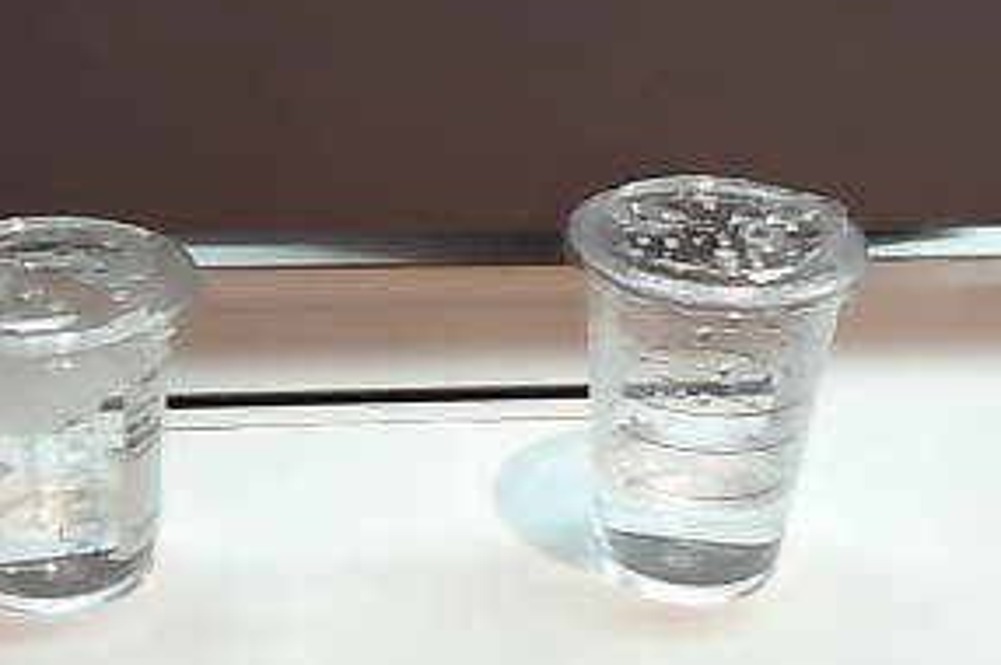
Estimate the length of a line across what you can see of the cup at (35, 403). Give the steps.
True size: about 12.5 cm
Edge pixels: (35, 218), (35, 610)
Size in the image = 610 - 218 = 392 px
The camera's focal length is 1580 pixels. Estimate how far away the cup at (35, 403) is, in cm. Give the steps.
Distance = focal length * true size / size in the image = 1580 * 12.5 / 392 = 50.4 cm
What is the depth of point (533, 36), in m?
0.712
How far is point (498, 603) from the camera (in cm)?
52.7
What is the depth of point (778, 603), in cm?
53.4
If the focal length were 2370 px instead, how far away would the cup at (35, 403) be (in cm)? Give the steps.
Distance = focal length * true size / size in the image = 2370 * 12.5 / 392 = 75.6 cm
